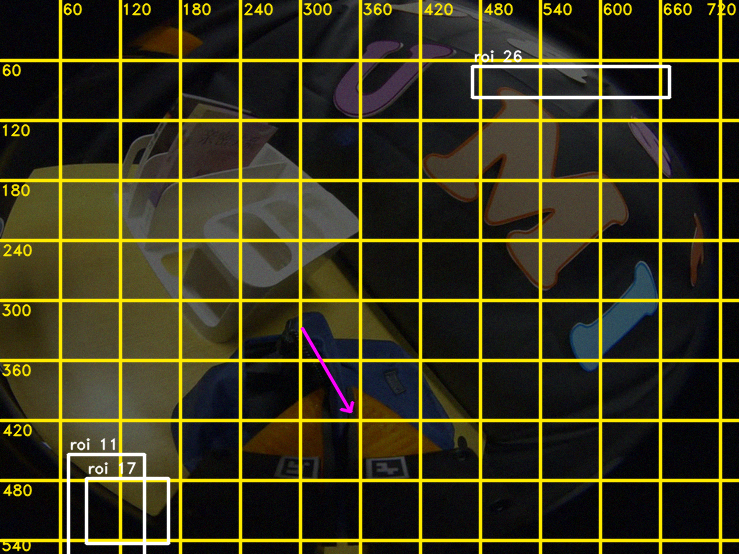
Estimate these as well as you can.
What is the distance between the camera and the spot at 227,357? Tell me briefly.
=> Close to 25.6 cm.
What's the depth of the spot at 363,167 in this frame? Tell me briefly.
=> I'd say 52.1 cm.
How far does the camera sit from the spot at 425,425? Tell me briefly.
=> It's about 32.4 cm away.
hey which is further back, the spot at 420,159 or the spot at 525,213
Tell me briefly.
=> The farther one is the spot at 420,159.
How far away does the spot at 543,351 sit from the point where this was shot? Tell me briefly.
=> 42.5 cm.
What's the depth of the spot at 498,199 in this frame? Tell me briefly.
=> Around 39.3 cm.
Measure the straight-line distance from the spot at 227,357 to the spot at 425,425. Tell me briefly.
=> It comes to 32.1 cm.
